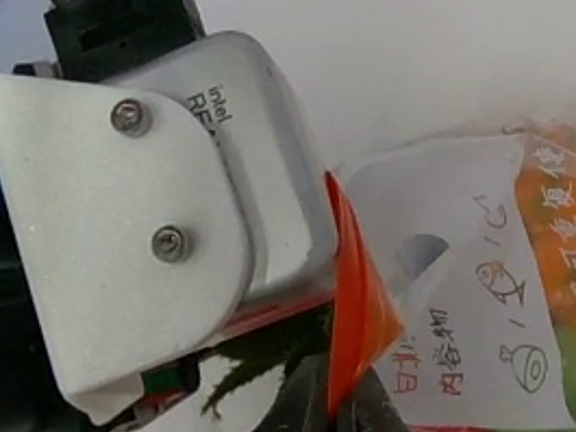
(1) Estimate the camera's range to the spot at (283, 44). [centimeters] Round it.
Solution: 41
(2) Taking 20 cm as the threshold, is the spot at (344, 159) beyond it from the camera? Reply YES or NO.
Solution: YES
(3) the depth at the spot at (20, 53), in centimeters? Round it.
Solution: 44
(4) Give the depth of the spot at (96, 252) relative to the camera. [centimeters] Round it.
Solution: 13
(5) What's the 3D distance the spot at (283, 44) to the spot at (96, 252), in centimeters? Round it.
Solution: 29
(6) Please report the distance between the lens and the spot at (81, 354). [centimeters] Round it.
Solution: 13
